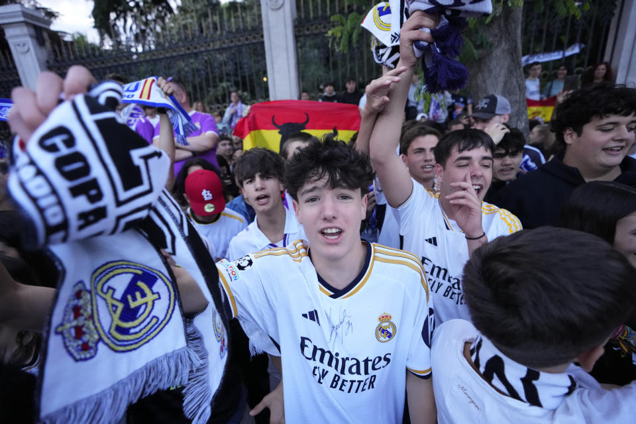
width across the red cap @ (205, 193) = 0.18 m
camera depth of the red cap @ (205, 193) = 1.42 m
